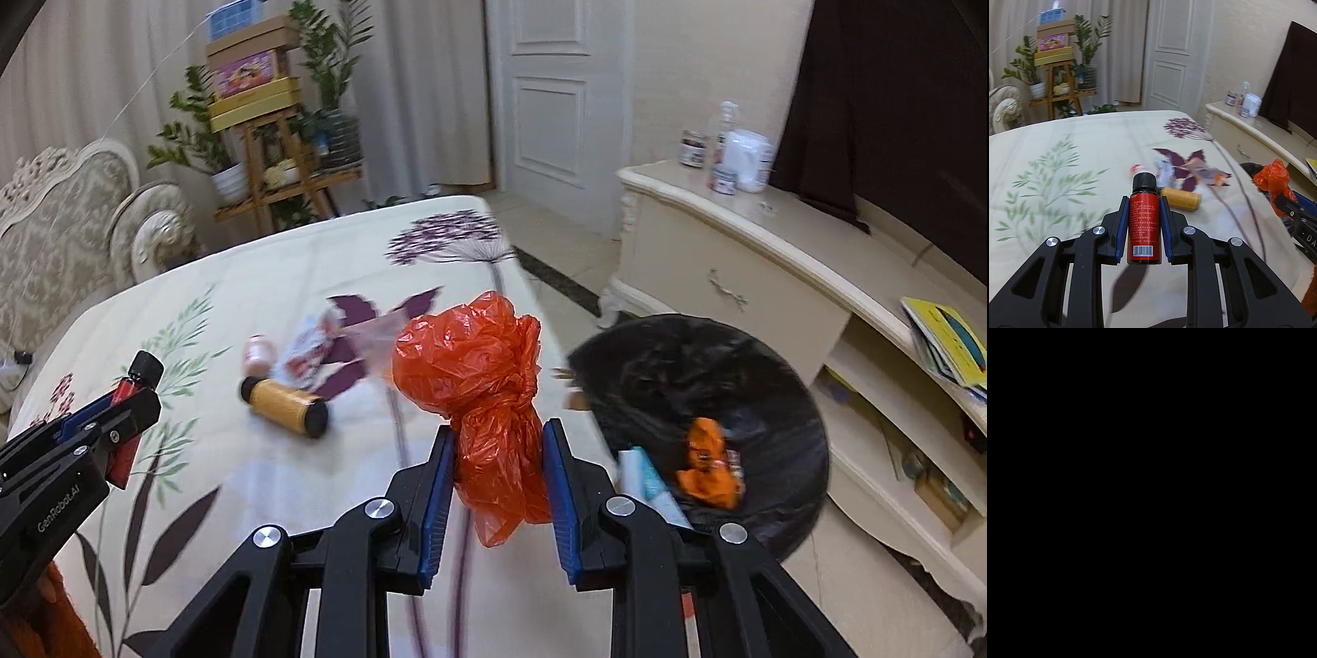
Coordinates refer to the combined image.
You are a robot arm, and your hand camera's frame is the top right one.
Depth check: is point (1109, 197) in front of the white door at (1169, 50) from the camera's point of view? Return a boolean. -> true
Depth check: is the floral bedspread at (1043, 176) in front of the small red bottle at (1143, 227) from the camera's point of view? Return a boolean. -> false
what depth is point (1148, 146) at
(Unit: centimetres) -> about 31 centimetres
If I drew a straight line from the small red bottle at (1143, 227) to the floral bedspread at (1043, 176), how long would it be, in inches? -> about 8 inches
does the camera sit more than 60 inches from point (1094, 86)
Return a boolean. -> false
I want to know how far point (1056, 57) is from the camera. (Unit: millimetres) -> about 730 millimetres
